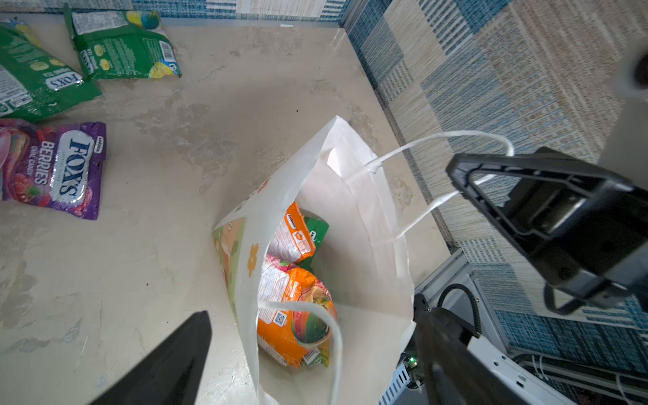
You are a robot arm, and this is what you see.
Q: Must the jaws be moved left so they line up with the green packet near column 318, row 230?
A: no
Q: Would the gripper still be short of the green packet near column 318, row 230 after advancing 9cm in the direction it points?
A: yes
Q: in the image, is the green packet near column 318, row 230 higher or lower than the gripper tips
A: higher
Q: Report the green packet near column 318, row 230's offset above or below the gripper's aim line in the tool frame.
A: 9.8cm down
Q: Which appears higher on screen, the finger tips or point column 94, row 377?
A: the finger tips
